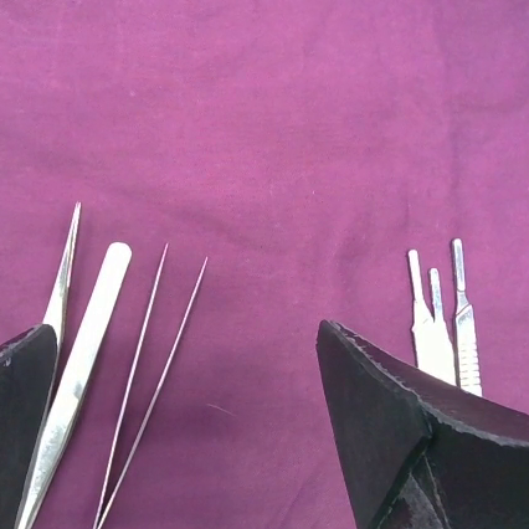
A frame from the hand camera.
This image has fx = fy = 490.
Input: Is my end effector aligned on the cloth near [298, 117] inside 2.4 centimetres?
Output: no
Input: The cloth — how far ahead of the fingertips along the approach axis? (in cm) Write numbers in words.
Output: ten centimetres
